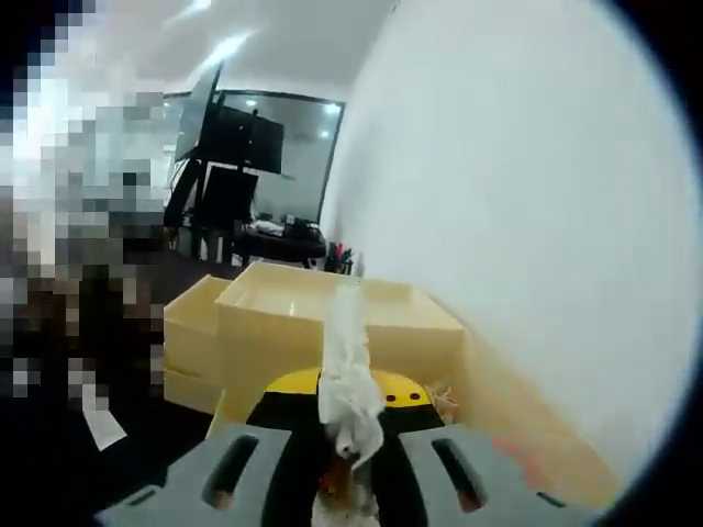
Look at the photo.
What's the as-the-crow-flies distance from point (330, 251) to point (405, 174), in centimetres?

32.3 centimetres.

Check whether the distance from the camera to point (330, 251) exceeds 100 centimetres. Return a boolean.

False

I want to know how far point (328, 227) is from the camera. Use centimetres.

164.3 centimetres.

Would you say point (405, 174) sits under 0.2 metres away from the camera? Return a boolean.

False

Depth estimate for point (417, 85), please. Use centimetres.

41.6 centimetres.

